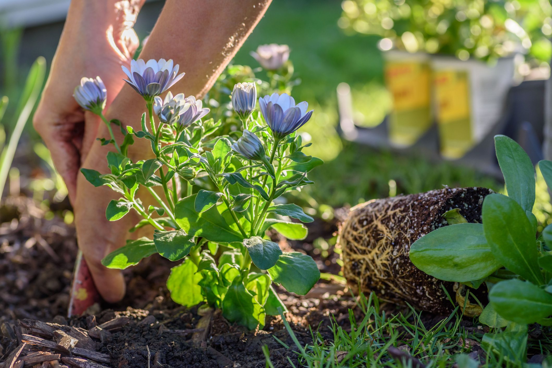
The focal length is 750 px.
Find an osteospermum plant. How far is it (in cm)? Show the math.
Pixel: (218, 206)
Edge pixels: (136, 61), (280, 312)
Span in pixels = √((280 − 136)² + (312 − 61)²) = 289 px
True span ≈ 19.9 cm
Depth = focal length × true span ÷ span in pixels = 750 × 19.9 ÷ 289 = 51.6 cm
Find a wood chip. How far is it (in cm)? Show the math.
Pixel: (74, 350)
Edge pixels: (22, 336), (110, 360)
Span in pixels = √((110 − 22)² + (360 − 336)²) = 91 px
True span ≈ 6.1 cm
Depth = focal length × true span ÷ span in pixels = 750 × 6.1 ÷ 91 = 50.3 cm
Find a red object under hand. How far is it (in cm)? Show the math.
Pixel: (81, 288)
Edge pixels: (79, 315), (81, 252)
Span in pixels = √((81 − 79)² + (315 − 252)²) = 63 px
True span ≈ 5.2 cm
Depth = focal length × true span ÷ span in pixels = 750 × 5.2 ÷ 63 = 61.9 cm
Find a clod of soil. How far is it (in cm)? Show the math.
Pixel: (393, 240)
Edge pixels: (353, 289), (477, 187)
Span in pixels = √((477 − 353)² + (289 − 187)²) = 161 px
True span ≈ 11.7 cm
Depth = focal length × true span ÷ span in pixels = 750 × 11.7 ÷ 161 = 54.5 cm
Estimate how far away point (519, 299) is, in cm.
44.2
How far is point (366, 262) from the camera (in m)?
0.568
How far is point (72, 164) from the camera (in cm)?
61.3
